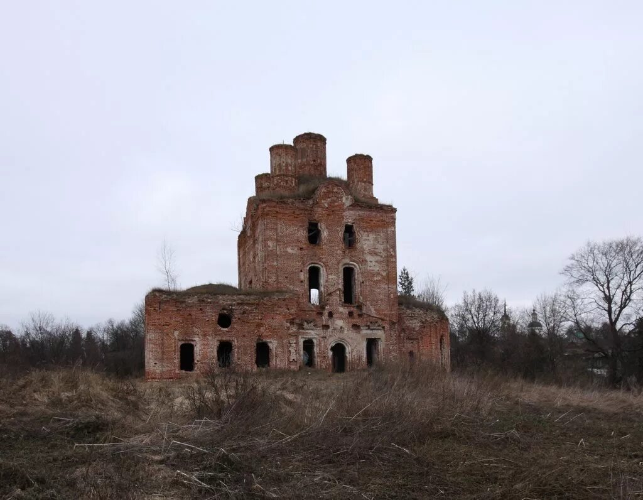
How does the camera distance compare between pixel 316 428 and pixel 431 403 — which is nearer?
pixel 316 428

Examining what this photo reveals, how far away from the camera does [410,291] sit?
174 feet

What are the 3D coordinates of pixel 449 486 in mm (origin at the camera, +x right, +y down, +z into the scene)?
(1675, 3084, 8008)

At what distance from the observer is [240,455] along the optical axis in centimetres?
847

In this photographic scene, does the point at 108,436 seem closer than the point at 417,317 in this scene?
Yes

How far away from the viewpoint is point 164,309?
21969 millimetres

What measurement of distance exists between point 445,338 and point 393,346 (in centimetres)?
356

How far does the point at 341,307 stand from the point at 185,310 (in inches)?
242

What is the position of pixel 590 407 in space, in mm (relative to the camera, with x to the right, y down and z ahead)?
(7019, 4103, 16016)

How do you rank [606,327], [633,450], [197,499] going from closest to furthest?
1. [197,499]
2. [633,450]
3. [606,327]

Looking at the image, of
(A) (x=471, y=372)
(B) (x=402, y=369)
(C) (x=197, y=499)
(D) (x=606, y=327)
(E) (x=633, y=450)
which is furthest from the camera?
(D) (x=606, y=327)

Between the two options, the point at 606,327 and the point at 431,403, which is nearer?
the point at 431,403

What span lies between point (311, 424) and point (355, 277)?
15.4 metres

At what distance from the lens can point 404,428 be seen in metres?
10.2

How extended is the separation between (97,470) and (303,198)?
713 inches

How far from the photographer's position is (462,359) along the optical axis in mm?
38562

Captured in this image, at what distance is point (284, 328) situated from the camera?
2292 cm

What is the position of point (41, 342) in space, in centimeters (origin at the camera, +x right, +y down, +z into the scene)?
(-2153, 707, 4716)

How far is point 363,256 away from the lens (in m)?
25.4

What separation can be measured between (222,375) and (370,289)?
13.6 meters

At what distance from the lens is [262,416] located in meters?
10.4

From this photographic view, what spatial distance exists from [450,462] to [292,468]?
246 cm

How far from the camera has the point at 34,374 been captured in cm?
1362
